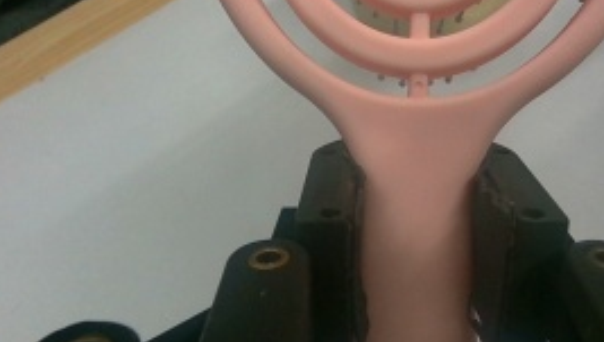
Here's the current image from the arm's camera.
(1) Give me the depth of point (537, 107). Answer in a sentence.
Solution: Judging by eye, point (537, 107) is 23.0 cm from the camera.
(2) Please compute the straight-line distance between point (403, 64) and point (277, 157). Answer in a sentence.
Solution: The distance separating point (403, 64) and point (277, 157) is roughly 18.1 cm.
(3) Point (584, 177) vs the pink hairbrush handle at (417, 234), which is nearer the lens? Answer in a sentence.
Solution: Of point (584, 177) and the pink hairbrush handle at (417, 234), the lower depth value goes to the pink hairbrush handle at (417, 234).
(4) i need the depth for point (277, 157)
Answer in a sentence.
Solution: The estimated depth of point (277, 157) from the camera is 25.6 cm.
(5) Judging by depth only, is point (403, 64) nearer to the viewer than point (277, 123)?
Solution: yep
